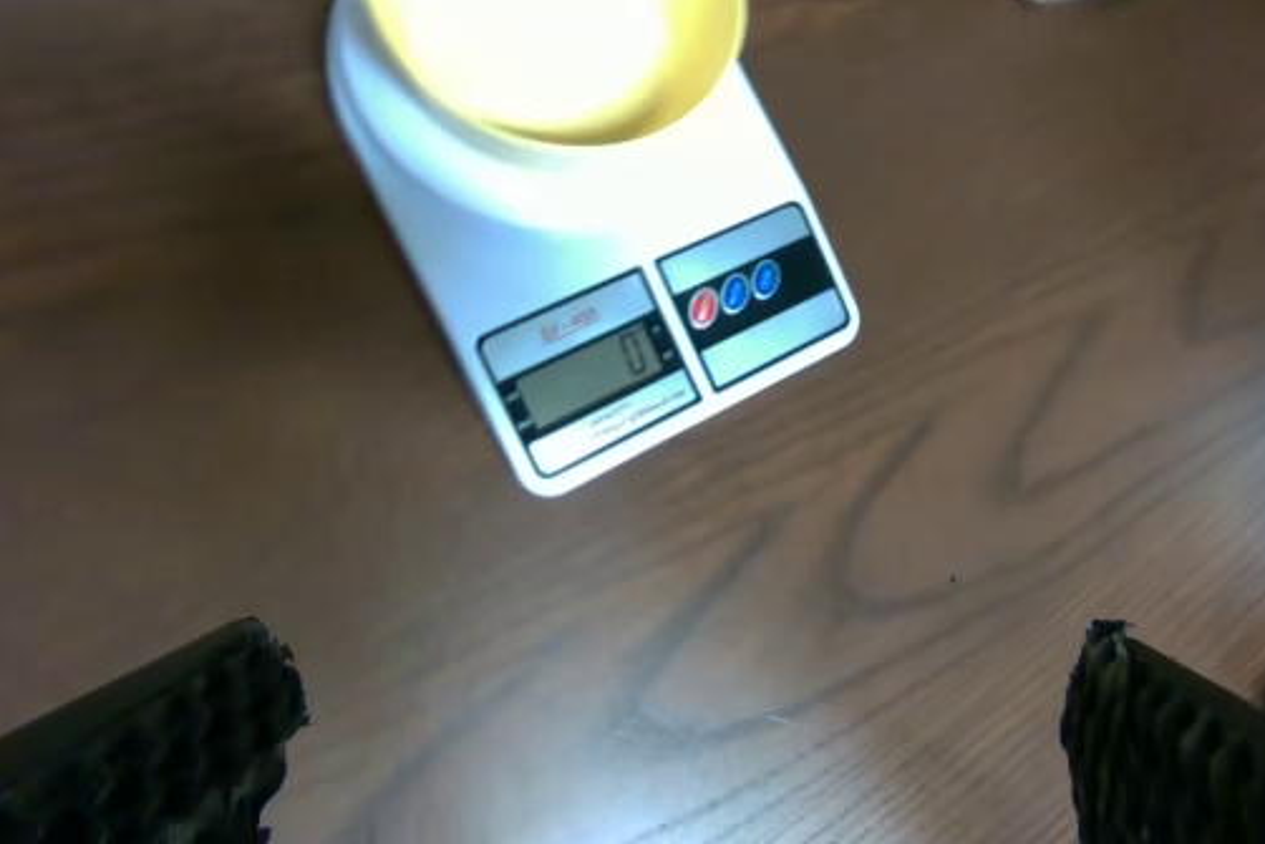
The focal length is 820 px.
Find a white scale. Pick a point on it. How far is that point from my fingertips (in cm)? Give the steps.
Where the fingertips would meet: at (681, 681), depth ≈ 9.5 cm
White scale: at (628, 268), depth ≈ 30.3 cm
Ahead = object depth - fingertip depth = 30.3 - 9.5 = 20.8 cm
Right of the fingertips ≈ -2.1 cm
Down from the fingertips ≈ -7.9 cm
Straight-line distance = √(ahead² + right² + down²) = √(20.8² + (-2.1)² + (-7.9)²) = 22.3 cm
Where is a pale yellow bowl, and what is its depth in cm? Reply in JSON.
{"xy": [568, 36], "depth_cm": 28.8}
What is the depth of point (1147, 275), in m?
0.402
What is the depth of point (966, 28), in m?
0.398
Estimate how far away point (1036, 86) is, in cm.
40.4
